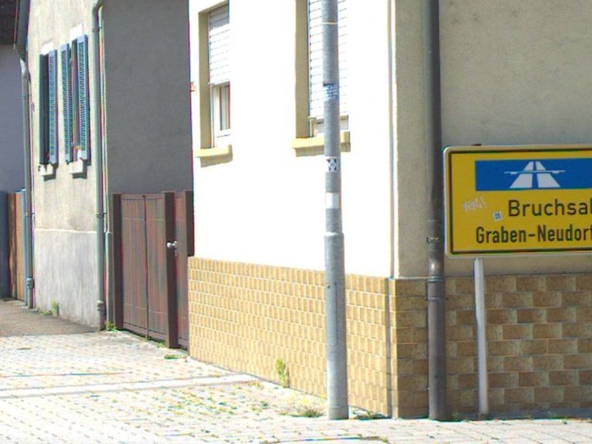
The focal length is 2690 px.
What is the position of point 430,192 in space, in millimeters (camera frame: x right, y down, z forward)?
(869, -186, 17448)

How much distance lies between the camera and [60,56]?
37.5 m

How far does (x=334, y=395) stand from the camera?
19.9 m

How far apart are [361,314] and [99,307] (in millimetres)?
16614

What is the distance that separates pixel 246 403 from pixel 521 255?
3.04 m

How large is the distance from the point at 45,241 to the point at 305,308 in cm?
2144

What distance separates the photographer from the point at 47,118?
43.7 metres

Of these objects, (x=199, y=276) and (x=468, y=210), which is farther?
(x=199, y=276)

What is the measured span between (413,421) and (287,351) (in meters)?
4.13

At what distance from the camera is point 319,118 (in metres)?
20.4

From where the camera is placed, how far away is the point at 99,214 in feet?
111

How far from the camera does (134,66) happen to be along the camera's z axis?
1215 inches

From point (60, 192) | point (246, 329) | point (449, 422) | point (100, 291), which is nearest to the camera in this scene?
point (449, 422)

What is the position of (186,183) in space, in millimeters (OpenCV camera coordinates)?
(-1261, -445, 31006)

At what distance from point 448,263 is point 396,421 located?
3.58 ft

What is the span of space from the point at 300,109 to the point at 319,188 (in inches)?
35.9

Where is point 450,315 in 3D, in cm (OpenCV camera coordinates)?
(99, 60, 1738)

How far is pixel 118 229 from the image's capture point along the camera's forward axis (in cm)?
3186

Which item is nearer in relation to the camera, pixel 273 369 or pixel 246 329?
pixel 273 369

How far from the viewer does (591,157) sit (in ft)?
57.0

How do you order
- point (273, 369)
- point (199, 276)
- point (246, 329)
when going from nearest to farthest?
point (273, 369) → point (246, 329) → point (199, 276)

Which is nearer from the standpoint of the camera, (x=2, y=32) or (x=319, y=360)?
(x=319, y=360)

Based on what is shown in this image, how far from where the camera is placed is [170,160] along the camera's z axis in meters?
30.9
